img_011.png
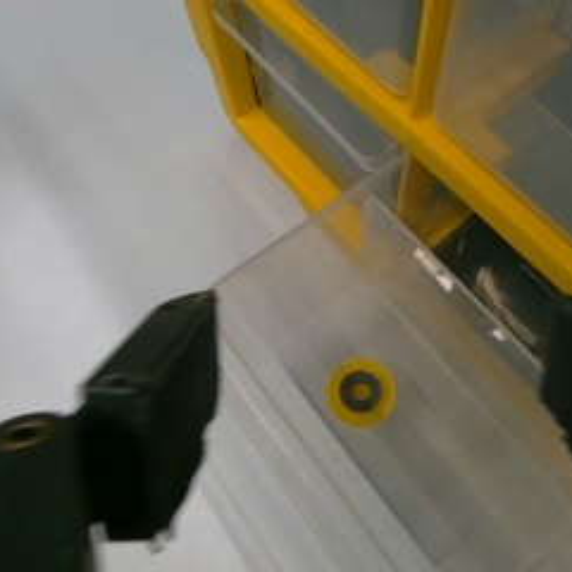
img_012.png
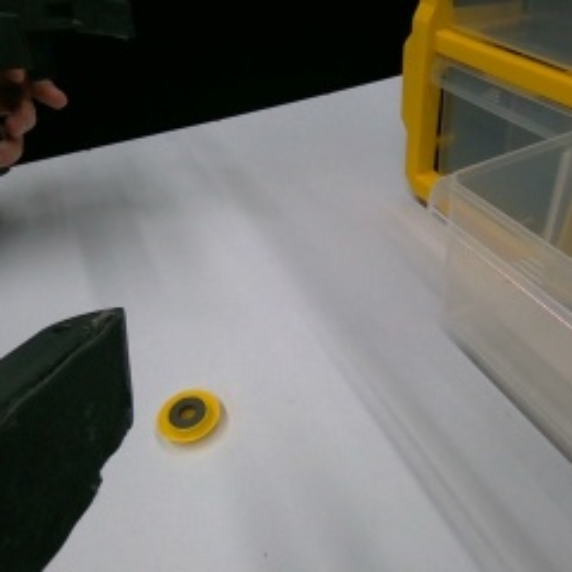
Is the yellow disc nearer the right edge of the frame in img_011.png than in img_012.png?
yes

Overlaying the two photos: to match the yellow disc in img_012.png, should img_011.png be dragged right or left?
left

